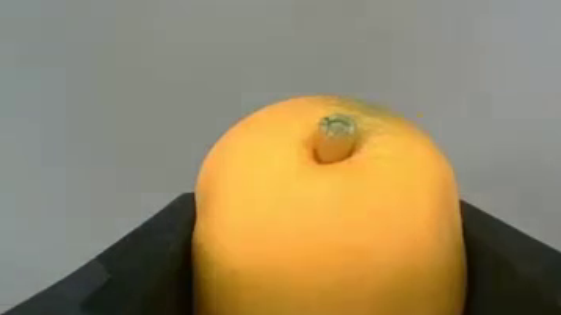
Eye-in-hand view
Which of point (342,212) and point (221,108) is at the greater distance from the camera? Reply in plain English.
I think point (221,108).
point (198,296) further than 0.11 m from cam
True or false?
False
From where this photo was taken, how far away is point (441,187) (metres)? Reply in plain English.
About 0.087 m from the camera.
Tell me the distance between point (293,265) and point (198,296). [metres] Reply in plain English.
The distance is about 0.022 m.
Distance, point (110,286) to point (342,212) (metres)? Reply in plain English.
Straight line: 0.034 m.
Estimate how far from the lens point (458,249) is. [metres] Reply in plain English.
Depth: 0.086 m.
